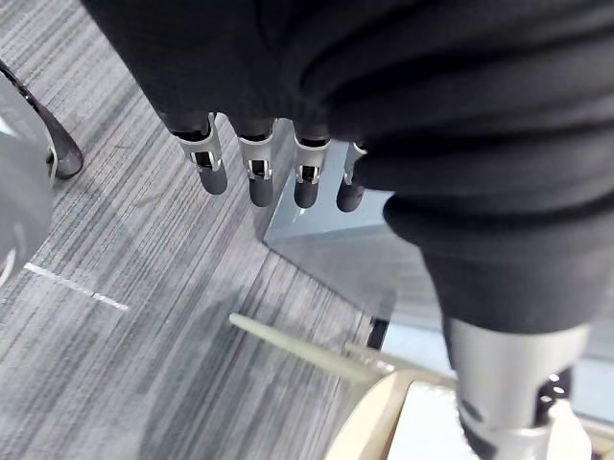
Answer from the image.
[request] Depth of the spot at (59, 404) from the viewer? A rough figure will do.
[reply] 0.46 m
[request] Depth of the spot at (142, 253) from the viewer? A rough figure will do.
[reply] 0.54 m
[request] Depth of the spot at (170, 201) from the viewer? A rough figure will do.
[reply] 0.57 m
